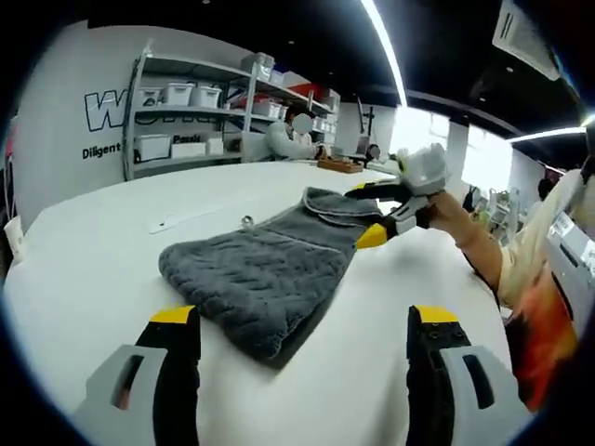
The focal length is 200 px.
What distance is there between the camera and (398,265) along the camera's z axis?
282 millimetres

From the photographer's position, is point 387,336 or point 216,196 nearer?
point 387,336

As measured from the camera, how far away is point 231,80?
7.215ft

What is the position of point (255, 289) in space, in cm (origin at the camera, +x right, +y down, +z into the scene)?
(-4.2, 6.1, 17.0)

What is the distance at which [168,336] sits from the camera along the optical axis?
0.213ft

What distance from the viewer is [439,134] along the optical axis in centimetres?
426.6

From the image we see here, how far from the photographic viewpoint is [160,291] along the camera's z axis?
169 mm

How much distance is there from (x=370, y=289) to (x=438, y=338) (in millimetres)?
167

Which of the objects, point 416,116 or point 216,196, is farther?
point 416,116

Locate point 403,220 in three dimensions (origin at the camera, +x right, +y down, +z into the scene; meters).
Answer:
(0.145, -0.003, 0.255)

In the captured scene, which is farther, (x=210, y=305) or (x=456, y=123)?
(x=456, y=123)

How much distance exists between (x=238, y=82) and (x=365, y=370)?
3.28 m

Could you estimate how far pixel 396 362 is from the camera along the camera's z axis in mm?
127

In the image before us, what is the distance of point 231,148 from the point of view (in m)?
2.77

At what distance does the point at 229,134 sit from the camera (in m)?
2.67

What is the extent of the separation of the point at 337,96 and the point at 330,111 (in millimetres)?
1138

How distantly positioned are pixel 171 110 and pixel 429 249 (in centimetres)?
220.8

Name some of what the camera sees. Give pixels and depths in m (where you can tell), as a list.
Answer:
- white table (112,279)
- grey towel (265,269): 0.206 m
